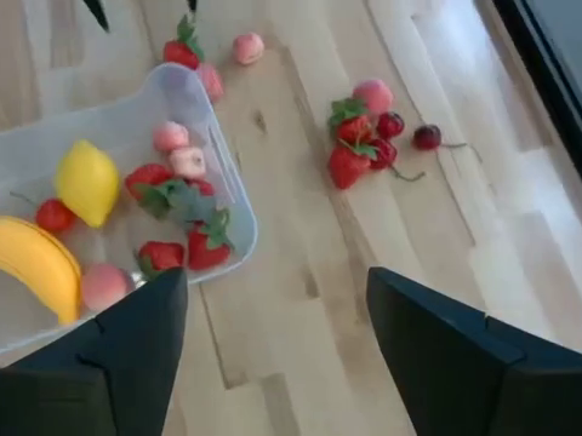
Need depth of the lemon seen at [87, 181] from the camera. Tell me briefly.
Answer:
The depth is 25.4 centimeters.
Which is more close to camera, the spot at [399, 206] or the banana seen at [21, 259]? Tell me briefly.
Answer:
The banana seen at [21, 259].
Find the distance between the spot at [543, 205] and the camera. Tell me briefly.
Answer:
It's roughly 37.3 centimeters from the lens.
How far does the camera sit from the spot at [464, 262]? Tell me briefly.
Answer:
Approximately 34.3 centimeters.
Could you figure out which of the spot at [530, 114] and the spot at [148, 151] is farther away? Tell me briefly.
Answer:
The spot at [530, 114] is more distant.
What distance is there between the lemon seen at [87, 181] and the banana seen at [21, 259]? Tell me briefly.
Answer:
~6.6 centimeters
